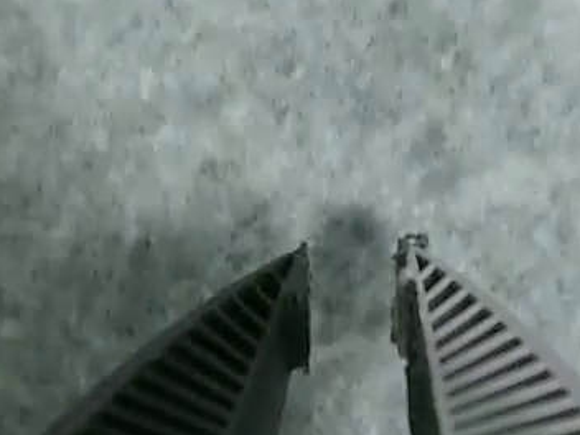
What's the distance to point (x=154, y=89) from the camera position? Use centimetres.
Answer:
14.2 cm
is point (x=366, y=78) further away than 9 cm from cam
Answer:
yes
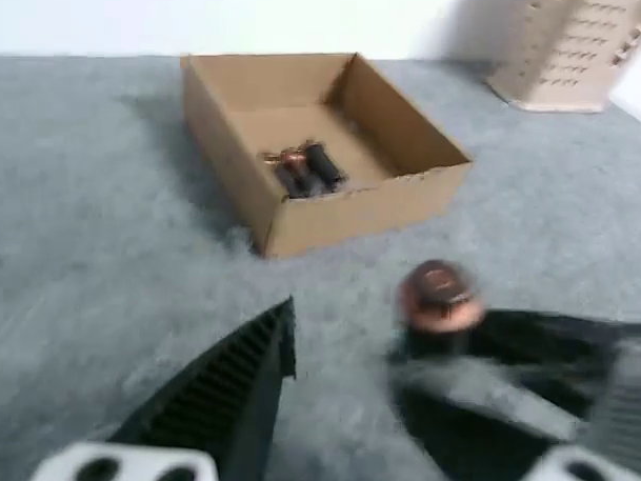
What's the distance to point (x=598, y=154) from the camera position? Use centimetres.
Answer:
46.7 cm
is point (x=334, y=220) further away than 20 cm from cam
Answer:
yes
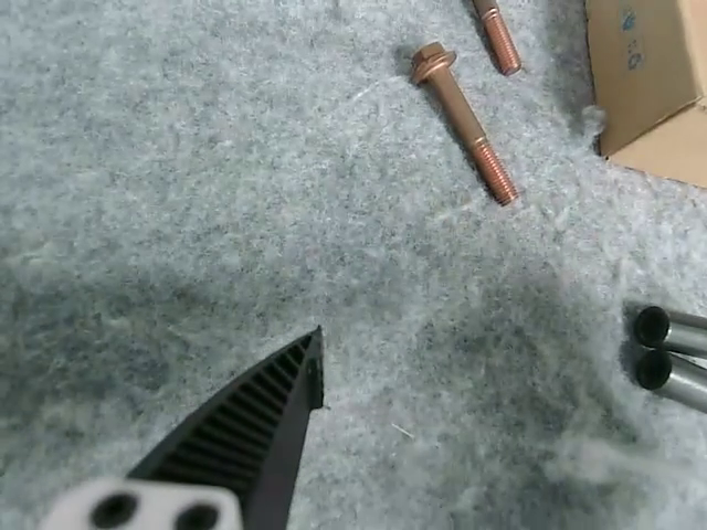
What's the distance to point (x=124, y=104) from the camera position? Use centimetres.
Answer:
17.5 cm
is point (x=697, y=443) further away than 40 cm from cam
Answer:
no
